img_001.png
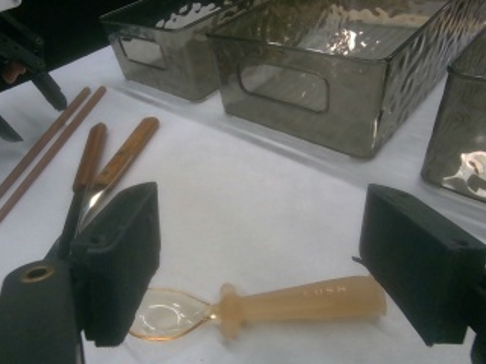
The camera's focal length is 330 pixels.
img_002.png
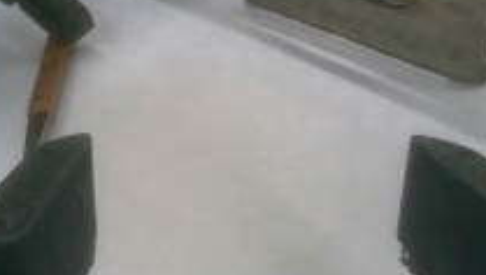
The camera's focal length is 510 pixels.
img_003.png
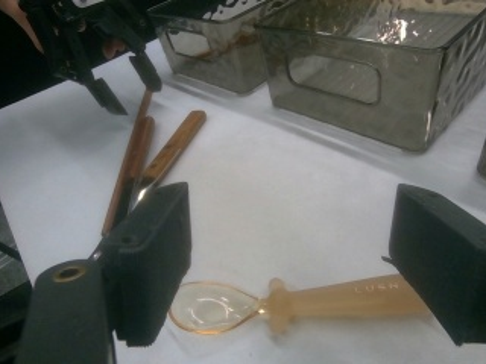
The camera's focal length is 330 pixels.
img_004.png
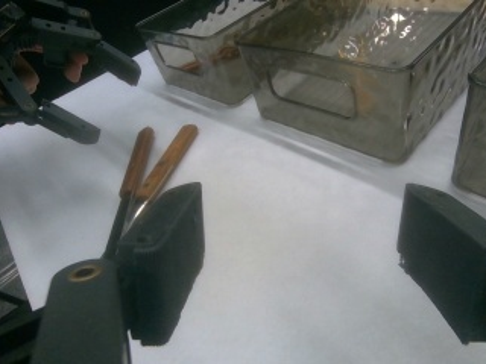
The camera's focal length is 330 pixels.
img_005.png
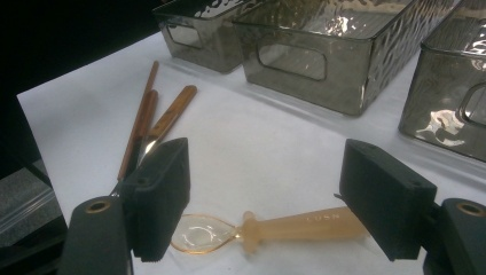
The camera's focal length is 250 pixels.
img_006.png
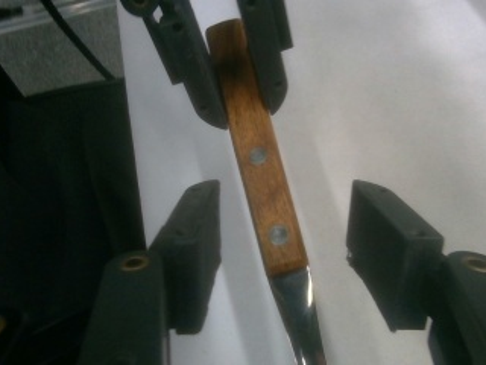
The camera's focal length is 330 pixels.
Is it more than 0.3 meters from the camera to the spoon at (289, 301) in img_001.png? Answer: no
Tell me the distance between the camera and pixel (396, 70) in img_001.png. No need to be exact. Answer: 0.21 meters
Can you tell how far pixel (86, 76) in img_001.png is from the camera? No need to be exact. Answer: 0.45 meters
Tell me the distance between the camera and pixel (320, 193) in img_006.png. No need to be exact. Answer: 0.16 meters
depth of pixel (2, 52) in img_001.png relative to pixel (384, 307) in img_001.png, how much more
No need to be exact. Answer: 0.14 meters
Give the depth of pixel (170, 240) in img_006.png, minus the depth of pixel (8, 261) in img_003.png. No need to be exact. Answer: -1.10 meters
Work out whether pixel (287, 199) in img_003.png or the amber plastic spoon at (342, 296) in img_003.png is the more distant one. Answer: pixel (287, 199) in img_003.png
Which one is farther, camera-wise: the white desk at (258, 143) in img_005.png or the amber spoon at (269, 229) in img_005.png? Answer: the white desk
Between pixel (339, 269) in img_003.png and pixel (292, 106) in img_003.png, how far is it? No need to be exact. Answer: 0.16 meters
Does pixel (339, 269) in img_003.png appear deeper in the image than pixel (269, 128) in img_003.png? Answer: no
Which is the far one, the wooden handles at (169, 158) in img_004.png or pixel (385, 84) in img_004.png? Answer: the wooden handles at (169, 158) in img_004.png
